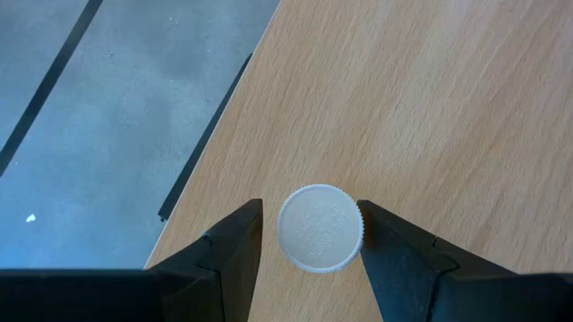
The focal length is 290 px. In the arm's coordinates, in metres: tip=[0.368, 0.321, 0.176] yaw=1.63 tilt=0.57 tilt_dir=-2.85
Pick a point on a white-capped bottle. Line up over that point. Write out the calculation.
White-capped bottle: at (320, 227)
Where the gripper would land: (315, 213)
Offset right in the picture ≈ 0.003 m
Offset up in the picture ≈ -0.004 m
Picture right, in the arm's axes = (cos(yaw), sin(yaw)) = (cos(1.63), sin(1.63)) = (-0.059, 0.998)
Picture up, in the arm's axes = (-sin(yaw), cos(yaw)) = (-0.998, -0.059)
Move = offset right · picture right + offset up · picture up = 0.003 · (-0.059, 0.998) + (-0.004) · (-0.998, -0.059) = (0.004, 0.003) m
Target = tip + move = (0.368, 0.321) + (0.004, 0.003) = (0.372, 0.324) m
Length of the move = √(0.004² + 0.003²) = 0.005 m
Lined up to begin with (within 0.02 m)? 0.005 < 0.02, so yes
